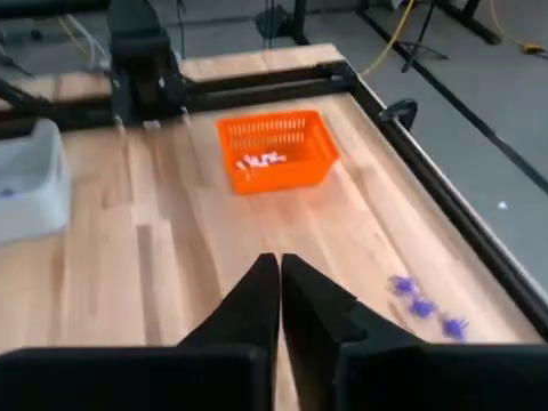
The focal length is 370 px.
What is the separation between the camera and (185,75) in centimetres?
69.5

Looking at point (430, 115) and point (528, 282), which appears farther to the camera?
point (430, 115)

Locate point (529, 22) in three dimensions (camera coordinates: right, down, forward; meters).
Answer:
(1.974, -1.426, 2.996)

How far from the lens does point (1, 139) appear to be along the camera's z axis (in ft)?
1.789

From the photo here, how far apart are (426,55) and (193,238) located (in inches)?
104.35

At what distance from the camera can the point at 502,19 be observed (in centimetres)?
300.6

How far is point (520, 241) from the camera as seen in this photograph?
5.261ft

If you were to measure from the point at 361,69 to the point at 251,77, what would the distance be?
1.931m

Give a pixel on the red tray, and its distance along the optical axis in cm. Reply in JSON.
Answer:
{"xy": [277, 148], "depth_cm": 58.1}

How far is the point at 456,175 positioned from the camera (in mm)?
1833

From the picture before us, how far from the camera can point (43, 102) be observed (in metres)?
0.539

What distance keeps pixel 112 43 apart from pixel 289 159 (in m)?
0.302

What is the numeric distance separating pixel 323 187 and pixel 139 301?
0.953ft

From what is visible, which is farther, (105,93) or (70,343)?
(105,93)

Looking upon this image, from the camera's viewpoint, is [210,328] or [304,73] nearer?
[210,328]

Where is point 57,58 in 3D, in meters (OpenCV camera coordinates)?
(-1.386, -0.940, 2.253)

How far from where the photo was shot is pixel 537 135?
208.7 centimetres

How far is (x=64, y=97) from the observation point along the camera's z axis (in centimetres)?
63.8
